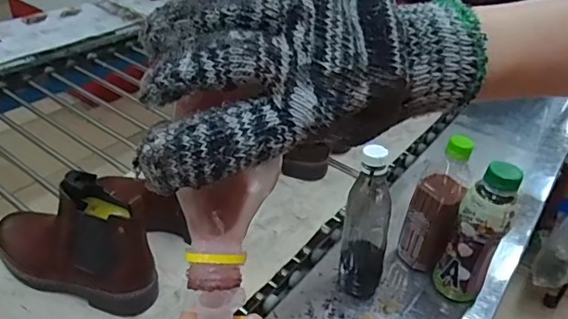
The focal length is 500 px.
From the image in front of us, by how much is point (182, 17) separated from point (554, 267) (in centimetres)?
153.0

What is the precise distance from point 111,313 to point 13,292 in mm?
130

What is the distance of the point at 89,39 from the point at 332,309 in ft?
3.098

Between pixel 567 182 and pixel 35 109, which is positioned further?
pixel 567 182

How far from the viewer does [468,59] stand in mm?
266

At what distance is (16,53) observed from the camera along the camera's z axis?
1111 millimetres

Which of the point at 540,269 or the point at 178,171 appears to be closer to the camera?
the point at 178,171

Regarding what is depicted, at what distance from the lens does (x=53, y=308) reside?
2.044 ft

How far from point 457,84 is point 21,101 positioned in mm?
993

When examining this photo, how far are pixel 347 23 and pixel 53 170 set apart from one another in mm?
754

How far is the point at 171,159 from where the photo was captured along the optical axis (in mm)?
211

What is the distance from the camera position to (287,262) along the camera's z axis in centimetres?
74.2

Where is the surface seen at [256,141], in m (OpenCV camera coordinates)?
(-0.012, -0.008, 0.213)

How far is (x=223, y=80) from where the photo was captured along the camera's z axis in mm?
211

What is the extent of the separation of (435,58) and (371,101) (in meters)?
0.053

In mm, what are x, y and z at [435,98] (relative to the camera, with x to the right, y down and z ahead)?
(82, -33, 270)

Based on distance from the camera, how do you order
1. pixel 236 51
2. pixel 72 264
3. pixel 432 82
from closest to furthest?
pixel 236 51 < pixel 432 82 < pixel 72 264

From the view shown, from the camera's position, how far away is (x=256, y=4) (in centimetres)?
21.6

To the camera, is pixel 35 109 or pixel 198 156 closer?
pixel 198 156

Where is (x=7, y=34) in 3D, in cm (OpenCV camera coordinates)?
(-66.0, -29.8, 118.8)

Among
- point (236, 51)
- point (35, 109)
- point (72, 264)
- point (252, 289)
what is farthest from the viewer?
point (35, 109)

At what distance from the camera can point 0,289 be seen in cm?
64.0

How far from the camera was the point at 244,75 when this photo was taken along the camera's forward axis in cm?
21.1
